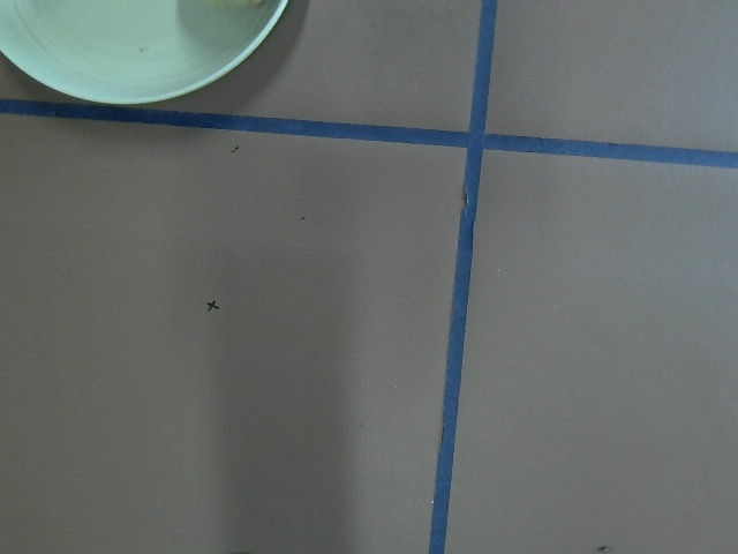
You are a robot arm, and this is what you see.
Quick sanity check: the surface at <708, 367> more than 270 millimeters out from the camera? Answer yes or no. Yes.
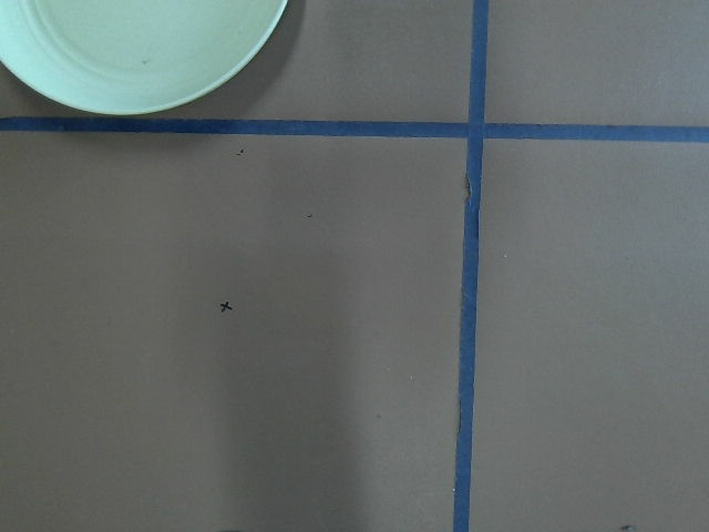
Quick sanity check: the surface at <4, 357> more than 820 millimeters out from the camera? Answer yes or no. No.
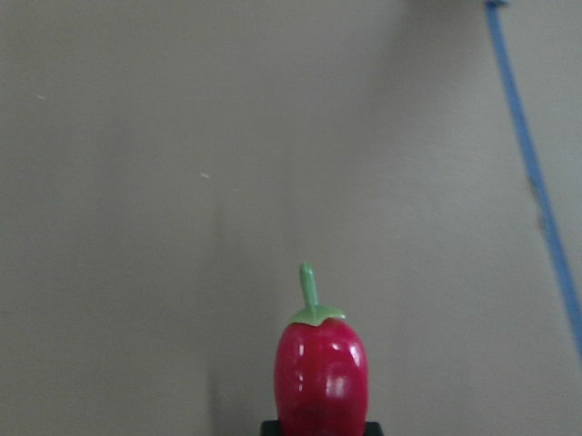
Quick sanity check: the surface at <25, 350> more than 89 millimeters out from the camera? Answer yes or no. Yes.
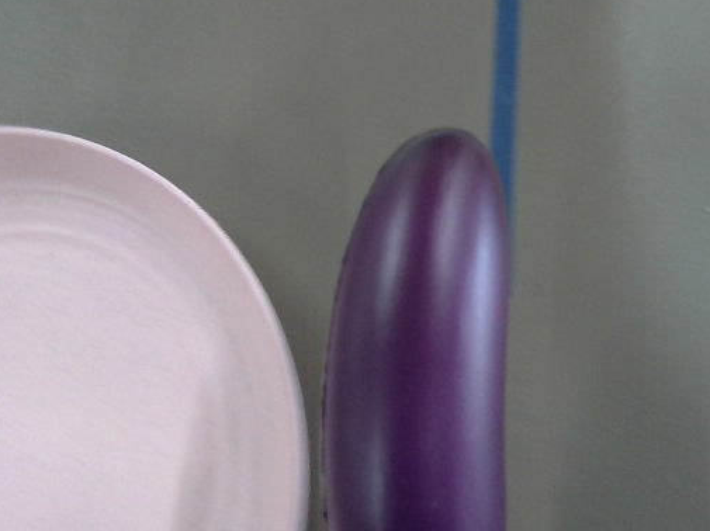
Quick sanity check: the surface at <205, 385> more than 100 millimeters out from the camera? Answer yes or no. Yes.
